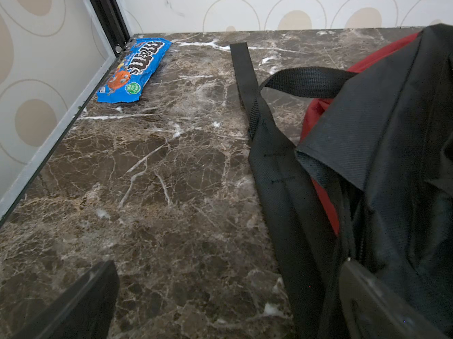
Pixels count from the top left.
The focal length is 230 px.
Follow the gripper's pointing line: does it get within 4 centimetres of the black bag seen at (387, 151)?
nope

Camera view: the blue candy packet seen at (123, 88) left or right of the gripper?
left

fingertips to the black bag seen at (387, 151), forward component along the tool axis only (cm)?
6.0 centimetres

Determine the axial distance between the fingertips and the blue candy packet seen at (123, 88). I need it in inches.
8.5 inches

